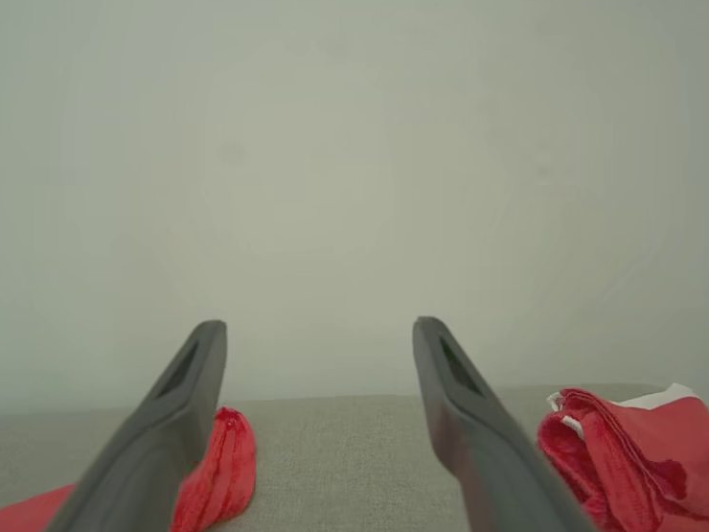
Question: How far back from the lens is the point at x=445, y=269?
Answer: 59.1 centimetres.

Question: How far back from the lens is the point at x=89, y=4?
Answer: 54.3 centimetres.

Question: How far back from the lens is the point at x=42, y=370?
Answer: 62.3 centimetres.

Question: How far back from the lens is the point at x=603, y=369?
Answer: 61.2 centimetres.

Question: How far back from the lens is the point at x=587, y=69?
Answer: 55.1 centimetres.

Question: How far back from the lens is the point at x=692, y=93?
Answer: 55.4 centimetres.

